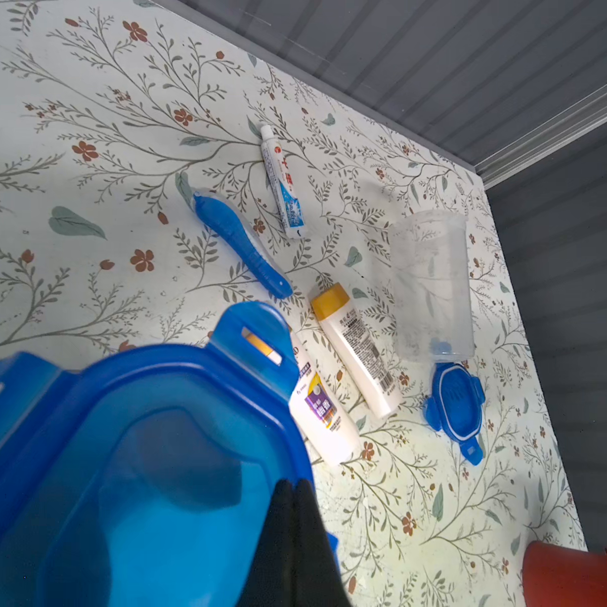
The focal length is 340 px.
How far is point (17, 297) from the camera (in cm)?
19.2
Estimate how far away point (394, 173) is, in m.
0.461
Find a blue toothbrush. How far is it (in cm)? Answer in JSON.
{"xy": [244, 247], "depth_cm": 27.4}
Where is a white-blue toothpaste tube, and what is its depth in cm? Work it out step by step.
Location: (283, 184)
Endpoints: (263, 123), (298, 238)
Size in pixels = √((298 - 263)² + (238 - 123)²) = 120 px
True size ≈ 10.6 cm
Depth = focal length × true size / size in pixels = 340 × 10.6 / 120 = 30.0 cm
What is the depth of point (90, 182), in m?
0.231
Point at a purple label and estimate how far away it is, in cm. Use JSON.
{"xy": [322, 415], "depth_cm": 25.8}
